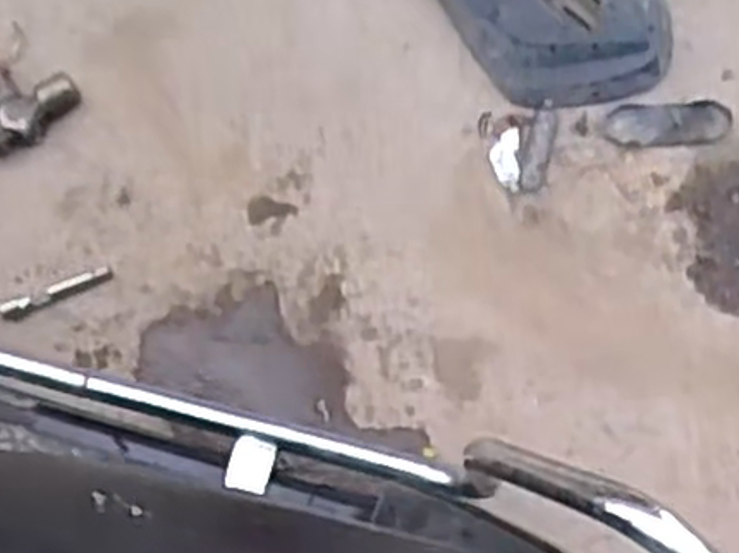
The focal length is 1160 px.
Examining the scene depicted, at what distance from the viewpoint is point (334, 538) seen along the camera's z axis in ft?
1.53

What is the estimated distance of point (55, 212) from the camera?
131.2 centimetres

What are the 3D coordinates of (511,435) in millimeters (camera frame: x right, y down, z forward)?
(144, 161, 1165)

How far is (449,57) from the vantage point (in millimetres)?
1242

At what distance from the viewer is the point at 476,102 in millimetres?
1230

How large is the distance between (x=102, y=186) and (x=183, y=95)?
0.13 metres

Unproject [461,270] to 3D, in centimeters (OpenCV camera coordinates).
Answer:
(9.6, -0.6, 120.3)

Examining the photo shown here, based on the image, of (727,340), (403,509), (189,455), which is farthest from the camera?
(727,340)

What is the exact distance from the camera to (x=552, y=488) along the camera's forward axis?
618 millimetres

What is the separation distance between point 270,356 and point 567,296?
315mm

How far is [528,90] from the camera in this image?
3.946 feet

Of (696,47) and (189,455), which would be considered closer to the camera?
(189,455)

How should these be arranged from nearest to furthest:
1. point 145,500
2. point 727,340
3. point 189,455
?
point 145,500 < point 189,455 < point 727,340

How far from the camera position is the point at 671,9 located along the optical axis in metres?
1.22

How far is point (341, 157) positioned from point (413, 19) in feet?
0.54

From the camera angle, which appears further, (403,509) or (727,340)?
(727,340)

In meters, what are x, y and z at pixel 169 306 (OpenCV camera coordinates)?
(-0.209, 0.034, 1.270)

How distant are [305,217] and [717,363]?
454mm

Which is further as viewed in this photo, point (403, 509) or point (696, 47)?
point (696, 47)

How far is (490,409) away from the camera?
1173 millimetres

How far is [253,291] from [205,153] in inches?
6.22

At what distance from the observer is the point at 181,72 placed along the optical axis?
4.333ft

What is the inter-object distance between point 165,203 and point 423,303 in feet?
0.99
